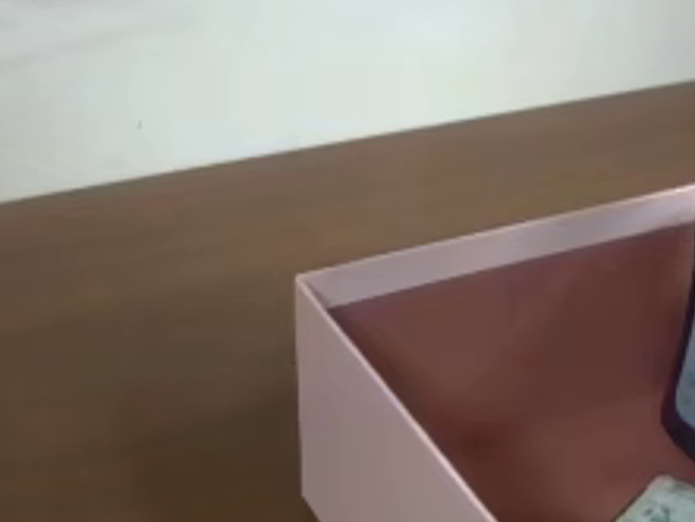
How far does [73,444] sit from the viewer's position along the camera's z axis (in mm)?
405

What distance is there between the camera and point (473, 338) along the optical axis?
36.6 centimetres

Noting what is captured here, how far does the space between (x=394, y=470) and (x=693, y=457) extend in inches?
6.05

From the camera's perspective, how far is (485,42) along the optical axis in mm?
693

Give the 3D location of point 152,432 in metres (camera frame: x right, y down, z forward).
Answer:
(-0.080, 0.071, 0.411)

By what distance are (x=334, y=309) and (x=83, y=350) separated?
181 millimetres

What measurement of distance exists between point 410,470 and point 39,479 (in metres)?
0.183

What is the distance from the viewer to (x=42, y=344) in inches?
18.56

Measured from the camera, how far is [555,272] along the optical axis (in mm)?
366

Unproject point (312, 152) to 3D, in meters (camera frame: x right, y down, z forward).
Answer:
(-0.024, -0.069, 0.670)

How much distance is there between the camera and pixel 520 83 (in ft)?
2.352

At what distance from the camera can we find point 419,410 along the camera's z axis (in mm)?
374

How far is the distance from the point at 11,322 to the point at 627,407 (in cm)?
28.8

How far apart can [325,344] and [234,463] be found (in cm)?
10.5

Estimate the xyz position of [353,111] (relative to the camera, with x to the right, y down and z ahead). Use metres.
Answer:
(0.003, -0.096, 0.677)

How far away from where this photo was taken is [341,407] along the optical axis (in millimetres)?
312

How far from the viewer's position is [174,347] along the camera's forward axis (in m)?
0.467

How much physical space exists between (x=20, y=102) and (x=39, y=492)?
0.943 ft
